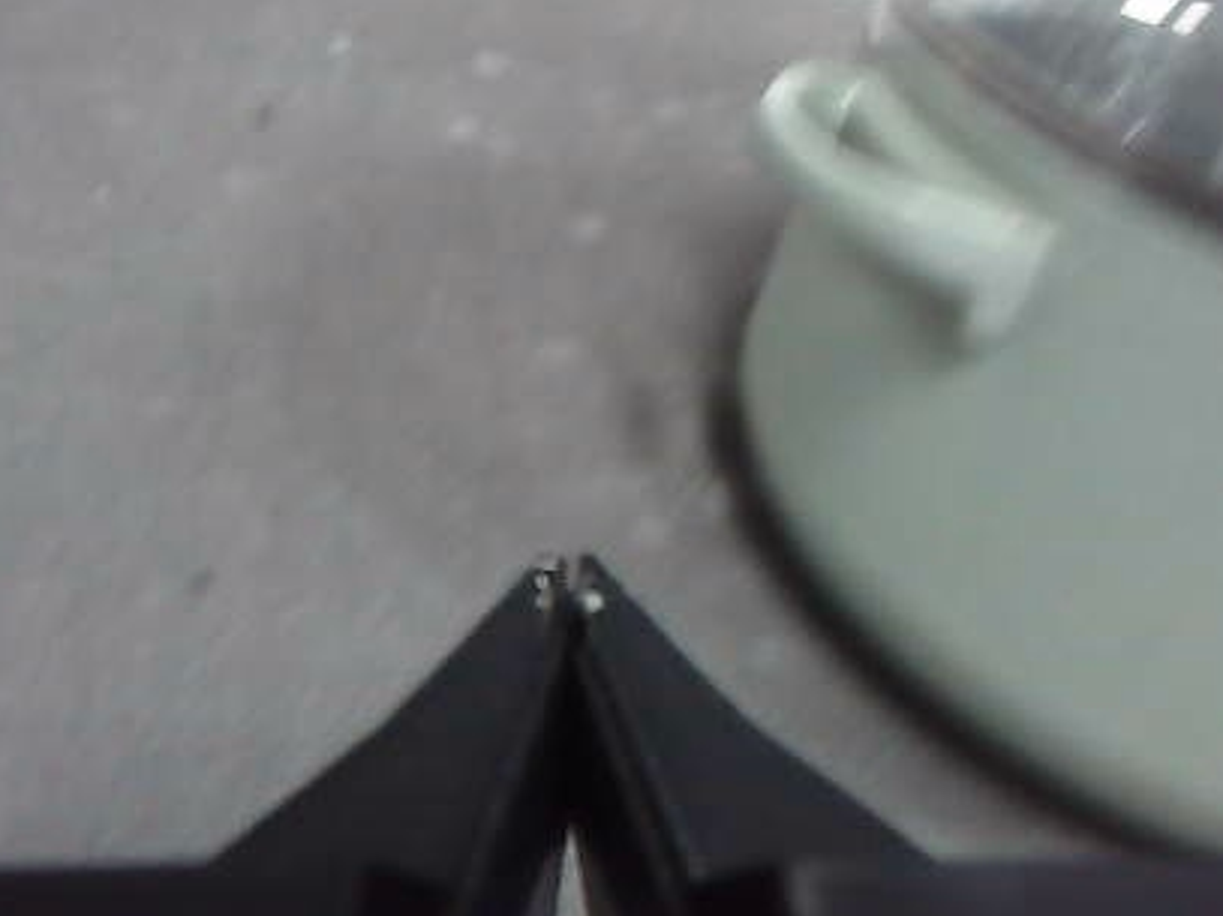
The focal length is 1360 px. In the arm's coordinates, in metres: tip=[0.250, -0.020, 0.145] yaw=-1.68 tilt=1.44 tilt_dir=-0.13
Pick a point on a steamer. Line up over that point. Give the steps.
Steamer: at (1146, 476)
Spot straight below the gripper: below the image
Error right in the image ≈ 0.114 m
Error up in the image ≈ 0.101 m
Image right, in the arm's axes = (cos(yaw), sin(yaw)) = (cos(-1.68), sin(-1.68)) = (-0.109, -0.994)
Image up, in the arm's axes = (-sin(yaw), cos(yaw)) = (0.994, -0.109)
Move = error right · image right + error up · image up = 0.114 · (-0.109, -0.994) + 0.101 · (0.994, -0.109) = (0.088, -0.124) m
New position = tip + move = (0.250, -0.020) + (0.088, -0.124) = (0.338, -0.144) m
Distance to move = √(0.088² + (-0.124)²) = 0.152 m
Already lined up (within 0.02 m)? 0.152 ≥ 0.02, so no
